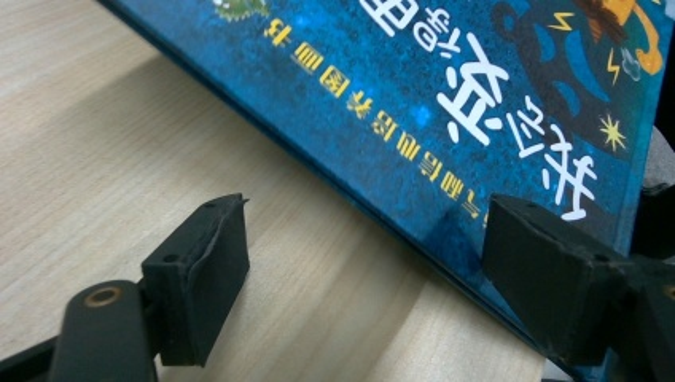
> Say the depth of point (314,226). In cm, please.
roughly 12 centimetres
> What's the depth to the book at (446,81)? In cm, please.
roughly 10 centimetres
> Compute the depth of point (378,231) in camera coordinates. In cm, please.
roughly 13 centimetres
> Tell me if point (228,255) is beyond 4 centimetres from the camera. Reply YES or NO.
YES
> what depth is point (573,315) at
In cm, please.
roughly 6 centimetres
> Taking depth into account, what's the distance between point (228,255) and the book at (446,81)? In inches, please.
roughly 3 inches
